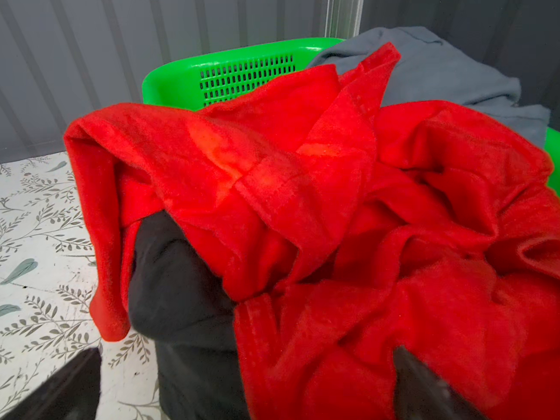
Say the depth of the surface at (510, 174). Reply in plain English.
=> Around 15.4 cm.
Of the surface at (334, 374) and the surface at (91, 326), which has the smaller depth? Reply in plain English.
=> The surface at (334, 374) is closer to the camera.
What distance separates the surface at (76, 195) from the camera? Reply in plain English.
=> About 31.9 cm.
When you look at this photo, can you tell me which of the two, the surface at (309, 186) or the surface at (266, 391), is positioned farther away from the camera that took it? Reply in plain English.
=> That's the surface at (309, 186).
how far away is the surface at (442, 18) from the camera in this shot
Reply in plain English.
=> That's 29.8 cm.
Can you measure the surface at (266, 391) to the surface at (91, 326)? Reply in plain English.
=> 18.9 cm
